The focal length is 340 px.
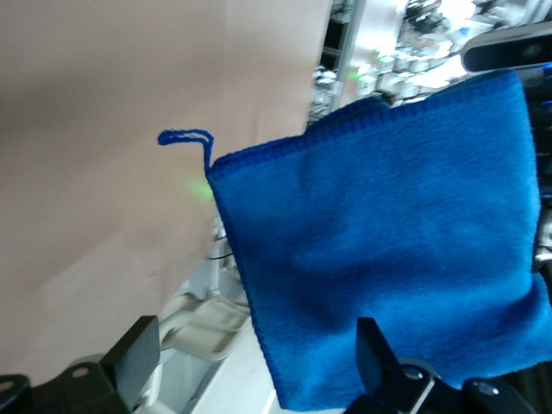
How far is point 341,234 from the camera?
177 mm

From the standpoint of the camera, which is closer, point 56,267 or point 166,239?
point 56,267

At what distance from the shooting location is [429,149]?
0.158 metres

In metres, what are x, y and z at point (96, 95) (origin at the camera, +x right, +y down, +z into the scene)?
(-0.258, -0.163, 0.468)

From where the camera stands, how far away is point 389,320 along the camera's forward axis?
0.601 ft

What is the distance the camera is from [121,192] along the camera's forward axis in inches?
23.00

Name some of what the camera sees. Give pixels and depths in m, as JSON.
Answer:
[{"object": "towel", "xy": [388, 260], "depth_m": 0.180}]

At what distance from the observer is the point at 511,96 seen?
150 millimetres

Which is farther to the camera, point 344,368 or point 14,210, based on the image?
point 14,210

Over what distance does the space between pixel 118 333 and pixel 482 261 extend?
758 millimetres

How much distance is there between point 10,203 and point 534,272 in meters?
0.526

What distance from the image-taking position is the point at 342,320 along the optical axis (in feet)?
0.595

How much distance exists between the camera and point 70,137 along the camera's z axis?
0.454m

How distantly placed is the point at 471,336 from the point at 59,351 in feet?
2.126

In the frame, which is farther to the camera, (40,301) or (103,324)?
(103,324)

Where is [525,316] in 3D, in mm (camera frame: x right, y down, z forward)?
(134, 57, 179)

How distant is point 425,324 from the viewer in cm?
18.5

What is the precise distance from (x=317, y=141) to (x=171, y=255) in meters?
0.728
